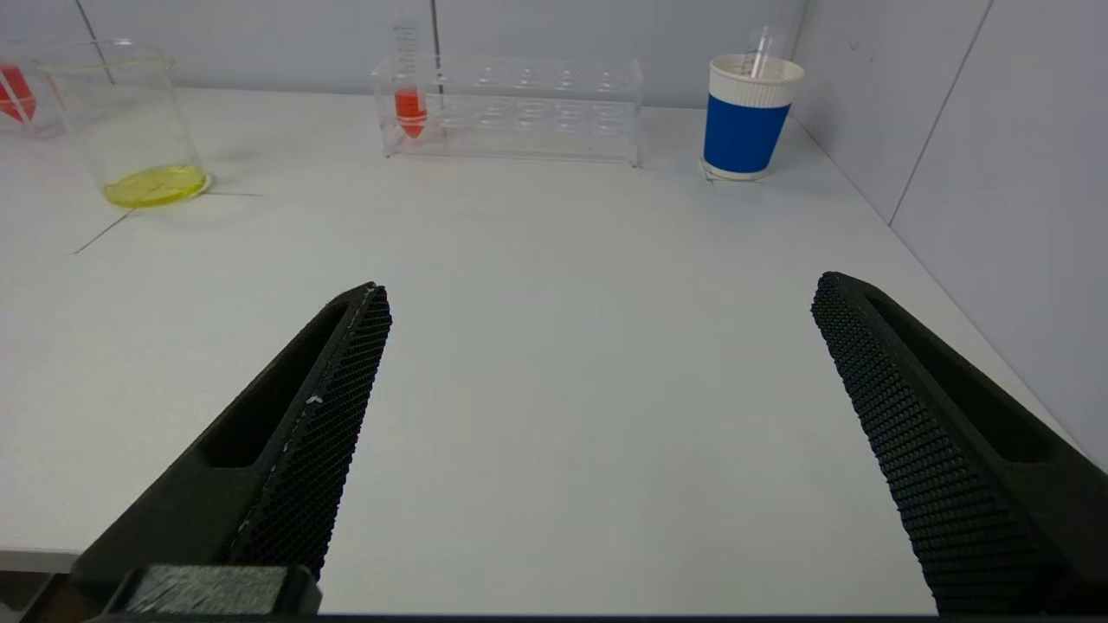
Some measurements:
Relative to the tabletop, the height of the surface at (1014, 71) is 131 millimeters.
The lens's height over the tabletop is 214 millimeters.
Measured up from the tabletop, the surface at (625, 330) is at 0 millimeters.
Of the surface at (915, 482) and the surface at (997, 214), the surface at (915, 482) is higher.
